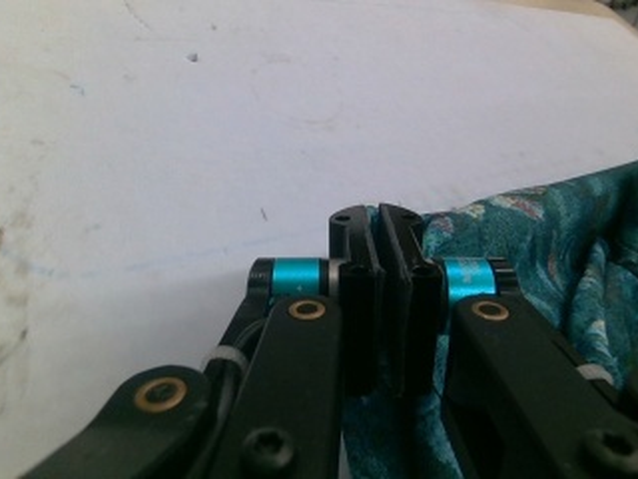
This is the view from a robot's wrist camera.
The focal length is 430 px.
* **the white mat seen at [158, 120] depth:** 18.6 cm
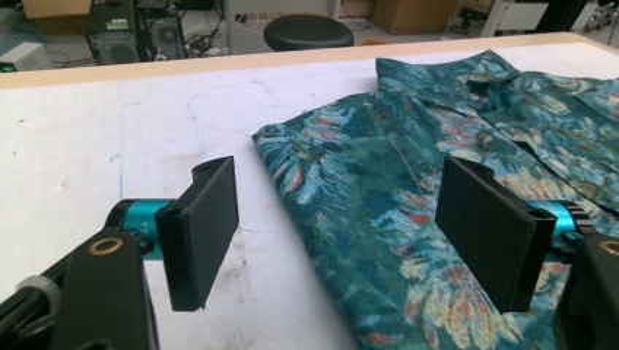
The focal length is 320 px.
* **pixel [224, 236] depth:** 9.1 cm
